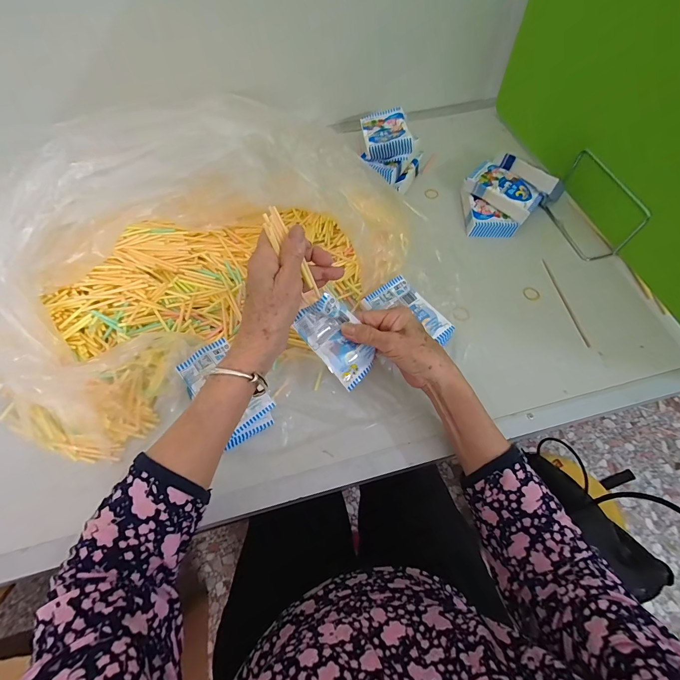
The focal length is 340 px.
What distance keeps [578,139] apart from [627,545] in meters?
0.68

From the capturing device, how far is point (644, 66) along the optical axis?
37.6 centimetres

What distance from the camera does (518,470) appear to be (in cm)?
32.1

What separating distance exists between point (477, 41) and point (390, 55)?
0.16 metres

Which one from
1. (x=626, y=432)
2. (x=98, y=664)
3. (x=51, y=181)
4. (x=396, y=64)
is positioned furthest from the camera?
(x=626, y=432)

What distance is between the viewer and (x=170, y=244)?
46.1 cm

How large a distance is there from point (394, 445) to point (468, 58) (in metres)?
0.69

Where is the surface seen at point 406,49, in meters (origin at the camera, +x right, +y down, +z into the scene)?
(0.124, -0.546, 0.638)

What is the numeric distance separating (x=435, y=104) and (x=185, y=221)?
56.0cm

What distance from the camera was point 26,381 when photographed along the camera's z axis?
0.34 meters

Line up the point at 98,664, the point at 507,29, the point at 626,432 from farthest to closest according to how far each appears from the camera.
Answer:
the point at 626,432 → the point at 507,29 → the point at 98,664

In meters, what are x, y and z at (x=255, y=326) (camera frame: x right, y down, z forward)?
(-0.070, -0.011, 0.283)

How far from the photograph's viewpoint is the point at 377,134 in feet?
1.74

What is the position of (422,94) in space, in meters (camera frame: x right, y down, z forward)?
(0.165, -0.491, 0.679)

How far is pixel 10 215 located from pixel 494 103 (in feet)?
2.50

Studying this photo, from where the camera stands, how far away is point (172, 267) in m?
0.45

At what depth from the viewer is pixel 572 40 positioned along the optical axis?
47.2 cm

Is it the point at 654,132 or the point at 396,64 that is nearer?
the point at 654,132

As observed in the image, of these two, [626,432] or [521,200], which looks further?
[626,432]

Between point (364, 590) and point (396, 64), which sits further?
point (396, 64)

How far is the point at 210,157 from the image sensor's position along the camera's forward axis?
38.3cm

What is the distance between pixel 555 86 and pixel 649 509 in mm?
927

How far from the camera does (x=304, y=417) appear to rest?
1.309ft
